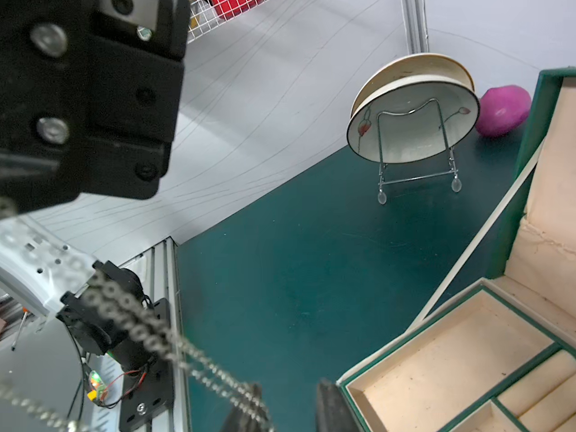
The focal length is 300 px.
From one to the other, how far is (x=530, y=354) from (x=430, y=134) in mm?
322

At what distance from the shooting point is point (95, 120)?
3.59 inches

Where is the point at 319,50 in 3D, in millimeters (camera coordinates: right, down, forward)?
(68, -335, 682)

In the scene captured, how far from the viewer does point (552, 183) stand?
24.2 centimetres

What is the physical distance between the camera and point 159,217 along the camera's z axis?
0.688 meters

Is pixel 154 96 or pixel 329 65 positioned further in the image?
pixel 329 65

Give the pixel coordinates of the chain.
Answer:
[140,320]

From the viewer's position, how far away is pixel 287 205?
64.6 cm

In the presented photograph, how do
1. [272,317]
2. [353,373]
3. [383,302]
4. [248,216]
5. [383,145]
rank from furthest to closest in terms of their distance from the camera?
1. [248,216]
2. [383,145]
3. [272,317]
4. [383,302]
5. [353,373]

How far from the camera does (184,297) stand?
53.1cm

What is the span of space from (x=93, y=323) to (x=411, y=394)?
0.361 meters

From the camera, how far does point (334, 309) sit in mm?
400

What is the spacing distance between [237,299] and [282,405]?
18.4 cm

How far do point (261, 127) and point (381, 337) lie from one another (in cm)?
49.7

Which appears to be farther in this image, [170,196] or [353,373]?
[170,196]

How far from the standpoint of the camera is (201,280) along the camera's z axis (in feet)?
1.812

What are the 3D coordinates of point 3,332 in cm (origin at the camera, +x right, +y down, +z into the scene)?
(-64.1, 24.5, 66.8)

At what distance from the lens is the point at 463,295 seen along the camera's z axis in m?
0.283
